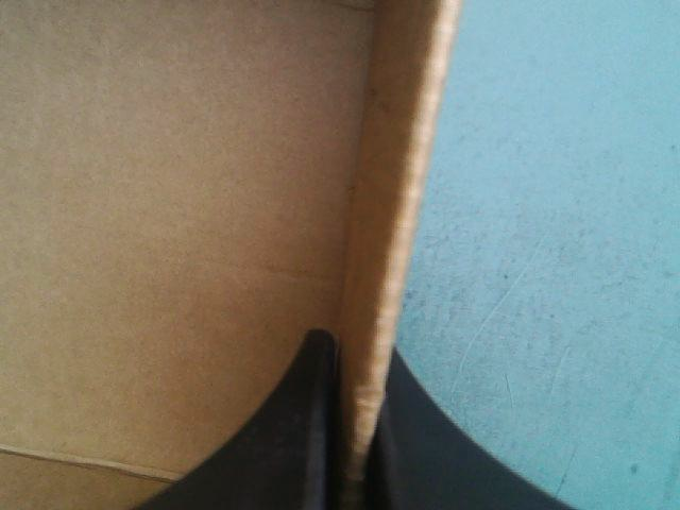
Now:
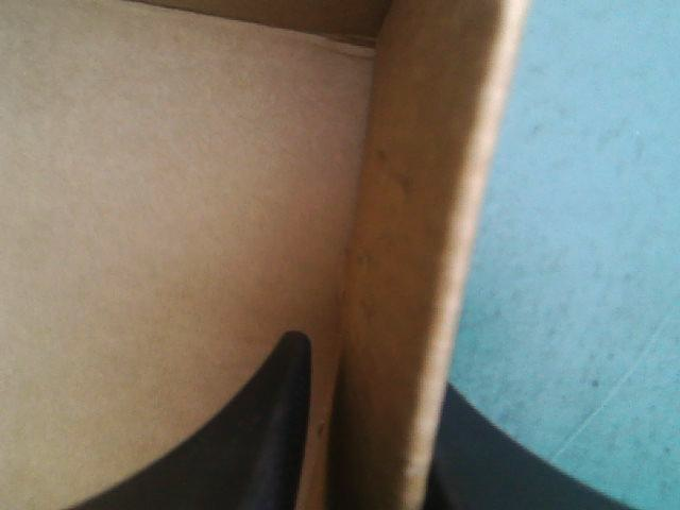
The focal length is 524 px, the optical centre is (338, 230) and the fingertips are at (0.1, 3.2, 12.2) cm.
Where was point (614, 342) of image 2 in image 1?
[514, 252]
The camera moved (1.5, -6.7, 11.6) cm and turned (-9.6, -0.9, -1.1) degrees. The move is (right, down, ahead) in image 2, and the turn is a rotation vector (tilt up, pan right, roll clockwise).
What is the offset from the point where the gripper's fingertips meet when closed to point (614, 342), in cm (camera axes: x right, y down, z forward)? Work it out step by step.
Same point in image 1: (514, 252)
Lens distortion: small
With the camera's turn undone = (514, 252) rotated by (9.6, 0.9, 1.1) degrees = (525, 167)
Disparity in y = 167 - 342 = -175 px
Pixels from centre = 167 - 230 = -63 px
Depth = (focal length * move down - pixels from centre * move ahead) / disparity = (524 * (-6.7) - (-63) * 11.6) / (-175) = (-3510.8 - (-730.8)) / (-175) = -2780 / (-175) = 15.9 cm
Right of the camera = (x - centre x) * depth / focal length = (614 - 338) * 15.9 / 524 = 8.4 cm
Down from the camera = (y - centre y) * depth / focal length = (342 - 230) * 15.9 / 524 = 3.4 cm
From the fingertips = (right, down, depth) - fingertips = (8.4, 3.4, 15.9) - (0.1, 3.2, 12.2) = (8.3, 0.2, 3.7) cm
Between the fingers? no
